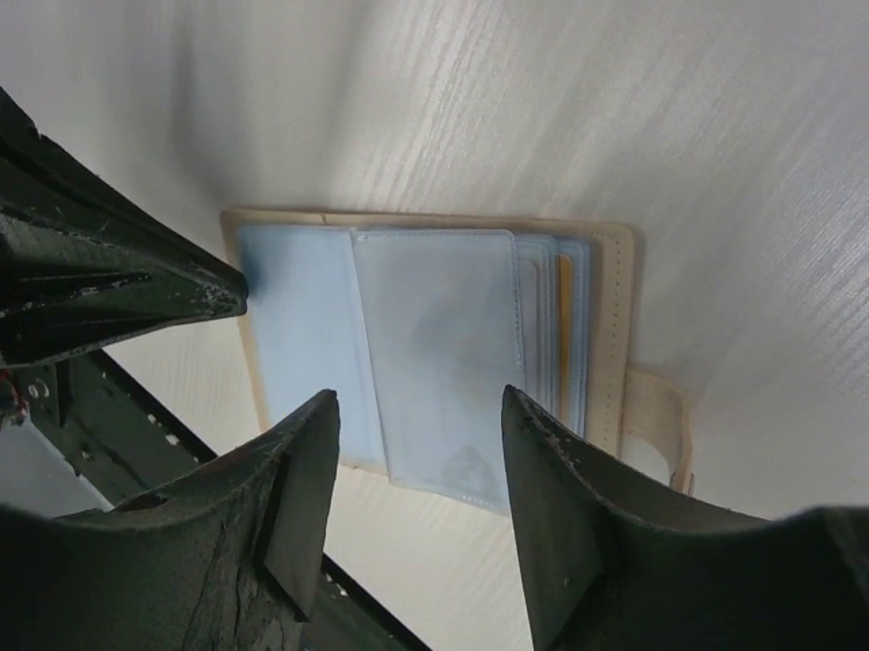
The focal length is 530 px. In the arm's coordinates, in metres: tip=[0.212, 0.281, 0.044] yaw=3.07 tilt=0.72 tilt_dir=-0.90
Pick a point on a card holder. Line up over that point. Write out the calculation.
Card holder: pixel (439, 290)
Spot straight below the gripper: (465, 367)
Offset right in the image: about -0.011 m
Offset up in the image: about 0.023 m
Image right, in the arm's axes = (cos(yaw), sin(yaw)) = (cos(3.07), sin(3.07)) = (-0.997, 0.072)
Image up, in the arm's axes = (-sin(yaw), cos(yaw)) = (-0.072, -0.997)
Move = offset right * image right + offset up * image up = -0.011 * (-0.997, 0.072) + 0.023 * (-0.072, -0.997) = (0.009, -0.024) m
Goal = tip + move = (0.212, 0.281) + (0.009, -0.024) = (0.221, 0.257) m
Length of the move = sqrt(0.009^2 + (-0.024)^2) = 0.026 m
Already lined up (within 0.02 m)? 0.026 >= 0.02, so no
